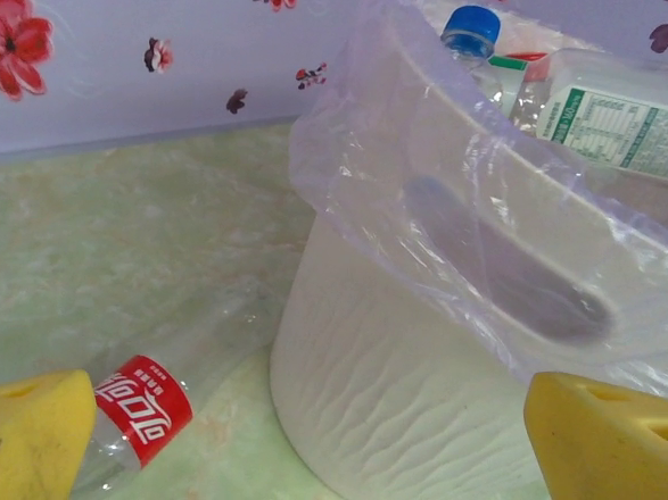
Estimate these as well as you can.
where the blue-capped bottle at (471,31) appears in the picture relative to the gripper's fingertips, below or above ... Above
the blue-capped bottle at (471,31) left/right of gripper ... Right
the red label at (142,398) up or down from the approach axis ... Down
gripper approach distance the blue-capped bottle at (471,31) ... 21 cm
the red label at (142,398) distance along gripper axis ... 12 cm
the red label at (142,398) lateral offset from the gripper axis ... Left by 11 cm
